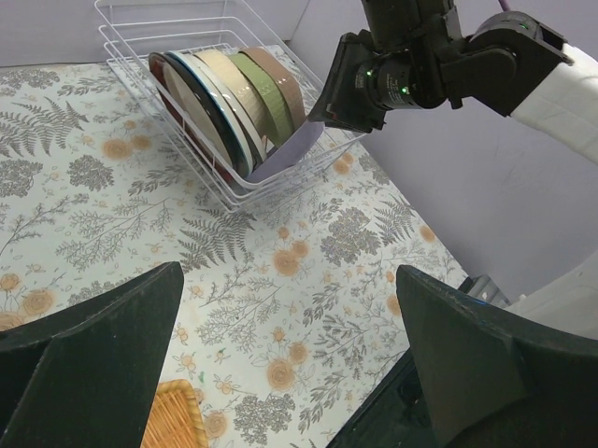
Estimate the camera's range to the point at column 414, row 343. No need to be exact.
Roughly 5 inches
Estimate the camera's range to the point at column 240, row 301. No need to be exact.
Roughly 21 inches
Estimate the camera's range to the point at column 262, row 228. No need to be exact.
Roughly 24 inches
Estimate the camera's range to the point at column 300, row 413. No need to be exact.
Roughly 19 inches
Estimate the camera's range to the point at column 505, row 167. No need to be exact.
Roughly 27 inches
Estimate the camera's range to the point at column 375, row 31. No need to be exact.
Roughly 13 inches
